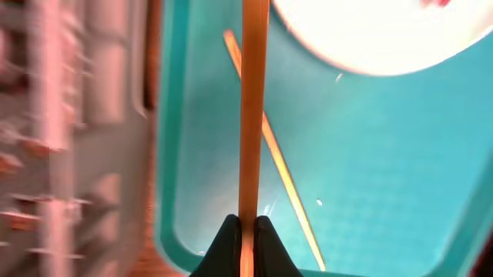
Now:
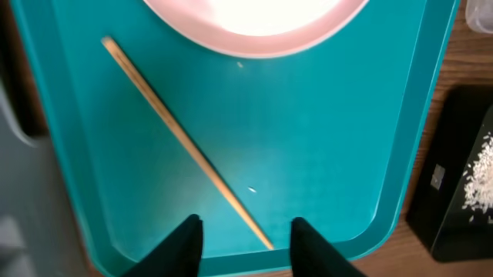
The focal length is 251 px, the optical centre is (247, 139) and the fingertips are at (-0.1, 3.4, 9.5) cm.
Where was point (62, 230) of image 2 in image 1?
[139, 201]
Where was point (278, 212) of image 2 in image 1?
[338, 232]
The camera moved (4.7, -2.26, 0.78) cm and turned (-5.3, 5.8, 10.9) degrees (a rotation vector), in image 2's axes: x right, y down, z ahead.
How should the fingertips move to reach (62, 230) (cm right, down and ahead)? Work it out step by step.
Match in image 1: (139, 201)
Lens distortion: small
With the camera's turn undone = (139, 201) rotated by (5.3, -5.8, -10.9) degrees = (123, 201)
Disparity in x = 123 - 62 = 61 px
Pixels from centre = 123 - 247 = -124 px
Depth = (focal length * move right - pixels from centre * move ahead) / disparity = (251 * 4.7 - (-124) * 0.78) / 61 = (1179.7 - (-96.72)) / 61 = 1276.42 / 61 = 20.9 cm
Right of the camera ≈ -15.6 cm
Down from the camera ≈ 7.7 cm
From the fingertips = (right, down, depth) - fingertips = (-15.6, 7.7, 20.9) - (-0.1, 3.4, 9.5) = (-15.5, 4.3, 11.4) cm
Between the fingers? no
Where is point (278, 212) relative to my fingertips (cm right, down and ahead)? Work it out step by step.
Match in image 1: (338, 232)
Lens distortion: small
With the camera's turn undone = (338, 232) rotated by (5.3, -5.8, -10.9) degrees = (321, 189)
Disparity in x = 321 - 278 = 43 px
Pixels from centre = 321 - 247 = 74 px
Depth = (focal length * move right - pixels from centre * move ahead) / disparity = (251 * 4.7 - 74 * 0.78) / 43 = (1179.7 - 57.72) / 43 = 1121.98 / 43 = 26.1 cm
Right of the camera = (x - centre x) * depth / focal length = (278 - 247) * 26.1 / 251 = 3.2 cm
Down from the camera = (y - centre y) * depth / focal length = (212 - 139) * 26.1 / 251 = 7.6 cm
From the fingertips = (right, down, depth) - fingertips = (3.2, 7.6, 26.1) - (-0.1, 3.4, 9.5) = (3.3, 4.2, 16.6) cm
Between the fingers? no
